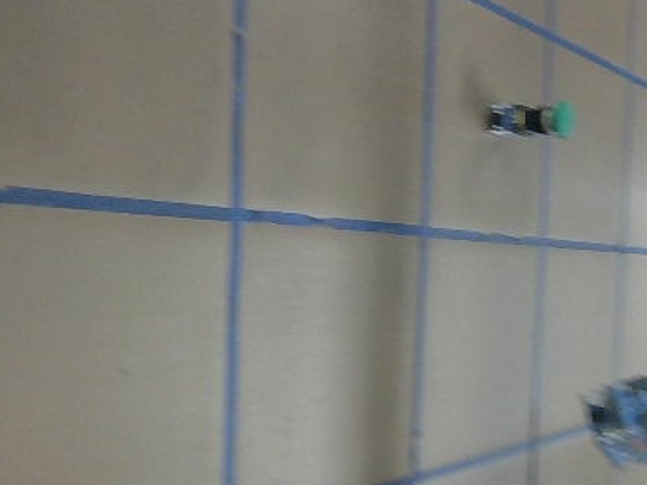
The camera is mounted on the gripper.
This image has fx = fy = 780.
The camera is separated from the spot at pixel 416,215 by 74.6cm.
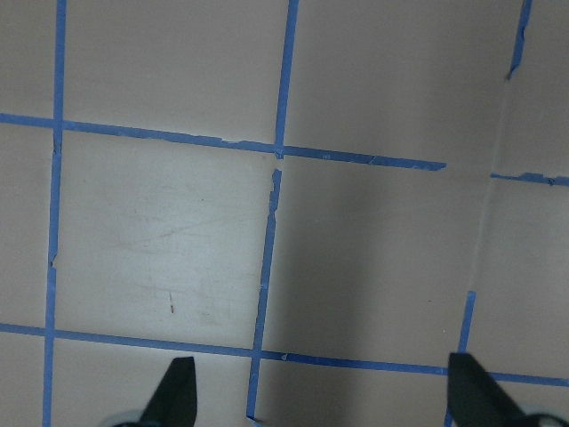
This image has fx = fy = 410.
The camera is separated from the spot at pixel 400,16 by 43.0cm.
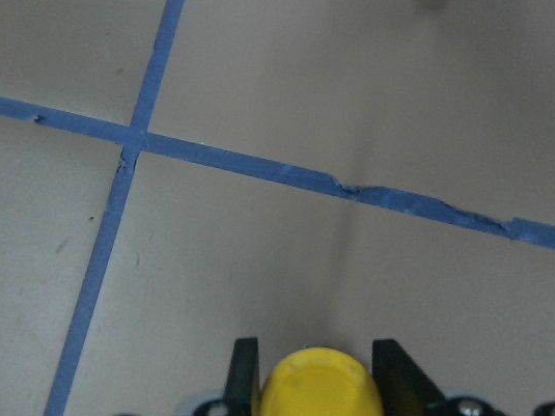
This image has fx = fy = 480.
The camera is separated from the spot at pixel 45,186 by 25.7cm.
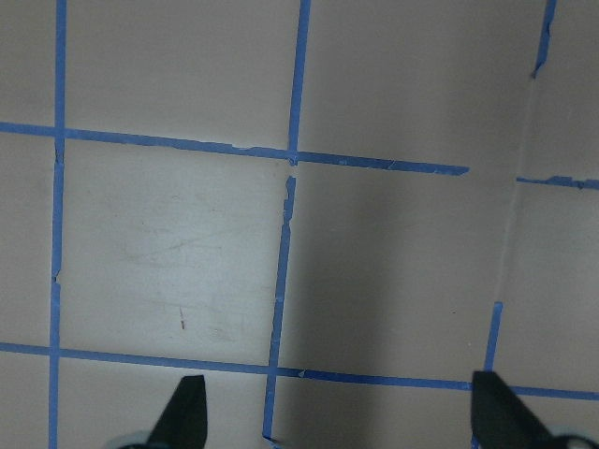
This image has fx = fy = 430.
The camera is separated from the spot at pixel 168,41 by 43.0cm.
